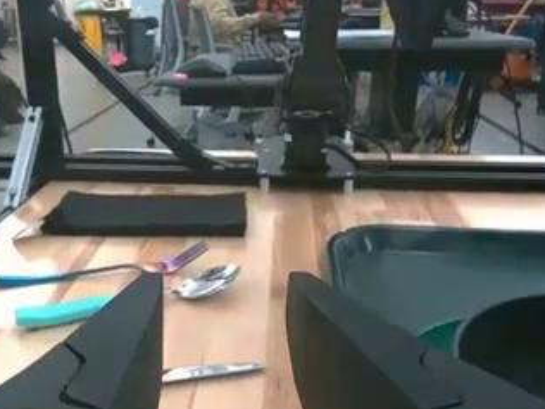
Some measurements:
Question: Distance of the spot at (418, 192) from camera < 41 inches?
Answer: Yes.

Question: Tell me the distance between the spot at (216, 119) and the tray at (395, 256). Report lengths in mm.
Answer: The distance is about 826 millimeters.

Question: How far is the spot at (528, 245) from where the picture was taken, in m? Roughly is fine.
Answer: Close to 0.59 meters.

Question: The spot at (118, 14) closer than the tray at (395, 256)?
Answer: No.

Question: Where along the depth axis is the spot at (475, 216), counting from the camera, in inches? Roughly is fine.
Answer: Maybe 27 inches.

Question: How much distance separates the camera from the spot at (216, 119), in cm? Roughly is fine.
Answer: Looks like 132 centimeters.

